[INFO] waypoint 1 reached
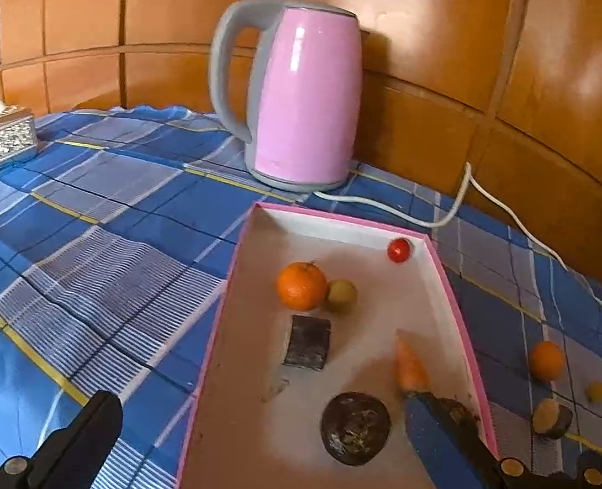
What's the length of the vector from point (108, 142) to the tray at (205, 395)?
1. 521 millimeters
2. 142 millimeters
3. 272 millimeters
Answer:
1
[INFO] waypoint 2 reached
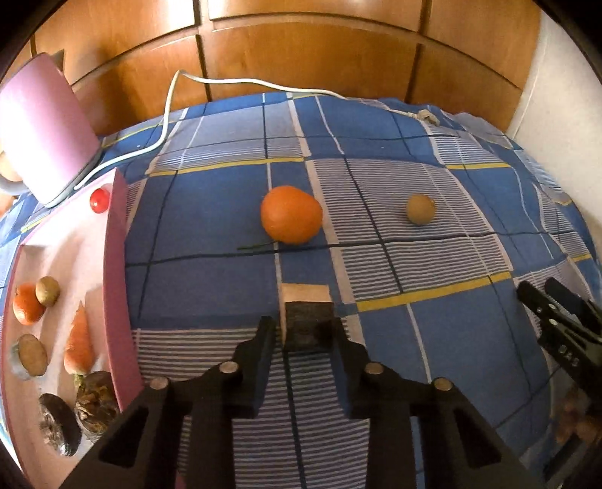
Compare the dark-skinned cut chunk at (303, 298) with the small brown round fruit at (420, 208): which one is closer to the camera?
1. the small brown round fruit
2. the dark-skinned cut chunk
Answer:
2
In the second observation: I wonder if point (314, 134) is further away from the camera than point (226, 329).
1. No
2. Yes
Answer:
2
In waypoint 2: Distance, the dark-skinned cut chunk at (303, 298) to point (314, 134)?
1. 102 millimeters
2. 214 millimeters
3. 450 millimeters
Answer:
2
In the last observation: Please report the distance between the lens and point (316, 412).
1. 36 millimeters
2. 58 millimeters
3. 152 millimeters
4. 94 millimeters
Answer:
4
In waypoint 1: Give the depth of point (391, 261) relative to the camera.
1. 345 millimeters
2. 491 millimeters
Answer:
1
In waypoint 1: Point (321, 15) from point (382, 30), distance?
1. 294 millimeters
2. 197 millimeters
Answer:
2
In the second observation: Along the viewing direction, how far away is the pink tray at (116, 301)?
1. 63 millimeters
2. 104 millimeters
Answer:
2
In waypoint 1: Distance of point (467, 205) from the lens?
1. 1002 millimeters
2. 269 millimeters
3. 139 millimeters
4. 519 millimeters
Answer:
4
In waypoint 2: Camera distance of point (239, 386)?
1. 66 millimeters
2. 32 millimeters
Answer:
1
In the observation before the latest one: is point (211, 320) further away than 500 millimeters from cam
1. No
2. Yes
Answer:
1
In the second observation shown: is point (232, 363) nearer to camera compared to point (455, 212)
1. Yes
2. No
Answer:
1
